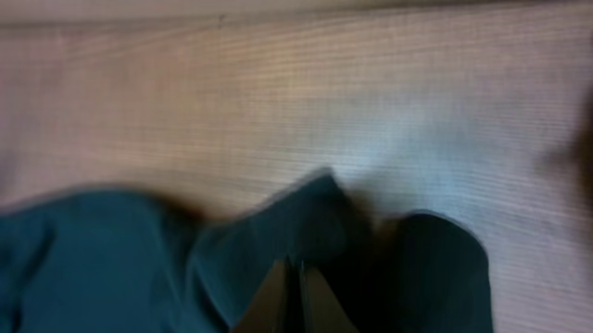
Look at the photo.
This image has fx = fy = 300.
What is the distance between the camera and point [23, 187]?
Seen from the camera, point [23, 187] lies at a depth of 37.2 centimetres.
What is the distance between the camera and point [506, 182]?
Seen from the camera, point [506, 182] lies at a depth of 21.3 centimetres.
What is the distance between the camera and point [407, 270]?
Seen from the camera, point [407, 270] lies at a depth of 21.5 centimetres.
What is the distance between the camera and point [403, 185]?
Seen from the camera, point [403, 185] lies at a depth of 23.4 centimetres.
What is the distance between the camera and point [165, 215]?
Seen from the camera, point [165, 215] lies at a depth of 29.4 centimetres.
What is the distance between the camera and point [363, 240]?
Seen from the camera, point [363, 240] lies at a depth of 23.5 centimetres.
